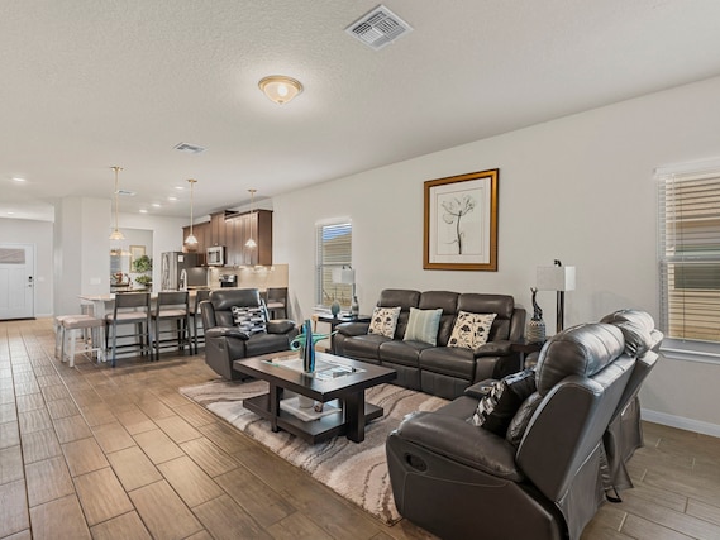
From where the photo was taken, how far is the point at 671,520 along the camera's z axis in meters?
2.15

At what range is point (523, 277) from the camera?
432cm

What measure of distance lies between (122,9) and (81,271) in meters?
6.98

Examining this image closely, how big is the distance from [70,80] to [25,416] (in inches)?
118

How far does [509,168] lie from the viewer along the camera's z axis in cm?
441

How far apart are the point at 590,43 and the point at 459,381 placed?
9.60ft

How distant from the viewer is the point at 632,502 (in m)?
2.30

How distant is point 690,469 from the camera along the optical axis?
2.67 metres

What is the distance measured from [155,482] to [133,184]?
5.62 metres

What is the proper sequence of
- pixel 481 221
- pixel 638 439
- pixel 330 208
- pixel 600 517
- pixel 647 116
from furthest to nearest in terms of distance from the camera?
pixel 330 208
pixel 481 221
pixel 647 116
pixel 638 439
pixel 600 517

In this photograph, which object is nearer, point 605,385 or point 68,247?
point 605,385

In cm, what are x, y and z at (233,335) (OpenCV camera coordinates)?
(-149, 77, 453)

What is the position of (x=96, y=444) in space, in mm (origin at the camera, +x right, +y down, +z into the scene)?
(-2050, 1358, 2979)

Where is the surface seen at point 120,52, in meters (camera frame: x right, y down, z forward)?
(-1.66, -1.51, 2.66)

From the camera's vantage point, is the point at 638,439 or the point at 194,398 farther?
the point at 194,398

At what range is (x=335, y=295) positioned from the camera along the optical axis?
672 cm

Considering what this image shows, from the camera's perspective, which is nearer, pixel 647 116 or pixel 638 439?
pixel 638 439

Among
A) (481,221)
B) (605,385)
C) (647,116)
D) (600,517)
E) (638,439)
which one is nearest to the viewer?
(605,385)

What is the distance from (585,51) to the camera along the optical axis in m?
2.75

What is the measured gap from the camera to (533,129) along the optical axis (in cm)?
420

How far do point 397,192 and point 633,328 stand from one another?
12.7 ft

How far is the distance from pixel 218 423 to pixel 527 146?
13.7ft

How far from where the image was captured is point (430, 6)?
2.26 meters
